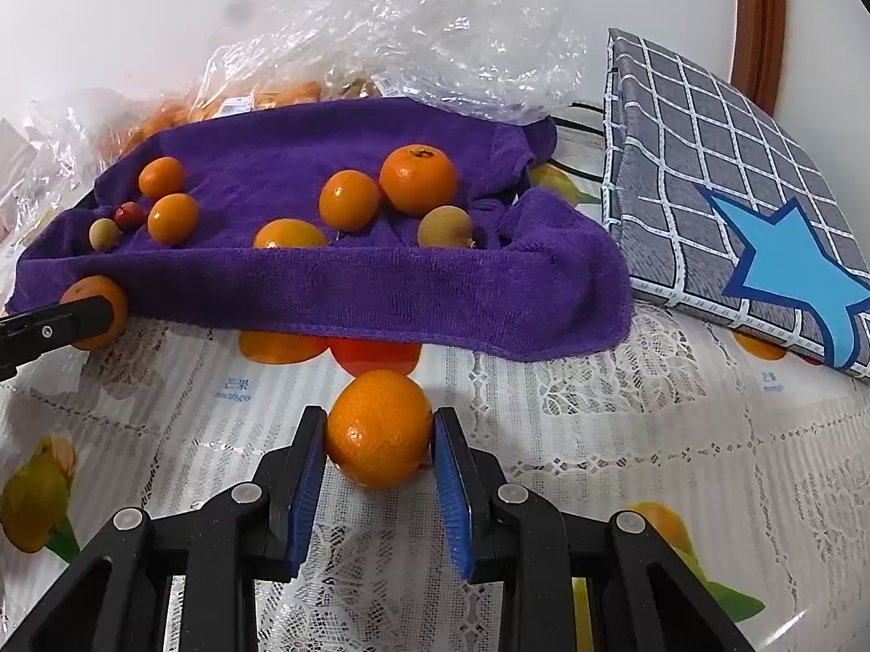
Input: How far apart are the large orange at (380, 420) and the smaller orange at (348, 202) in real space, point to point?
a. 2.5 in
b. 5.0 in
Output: b.
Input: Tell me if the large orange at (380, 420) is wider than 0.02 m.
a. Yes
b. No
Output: a.
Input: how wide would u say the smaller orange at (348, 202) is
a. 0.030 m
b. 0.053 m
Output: a.
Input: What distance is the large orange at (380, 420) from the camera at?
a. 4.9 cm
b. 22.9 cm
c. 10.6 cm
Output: c.
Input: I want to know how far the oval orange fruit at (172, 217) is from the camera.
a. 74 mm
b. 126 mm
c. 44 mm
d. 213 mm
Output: d.
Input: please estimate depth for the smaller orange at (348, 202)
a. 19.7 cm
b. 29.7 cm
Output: a.
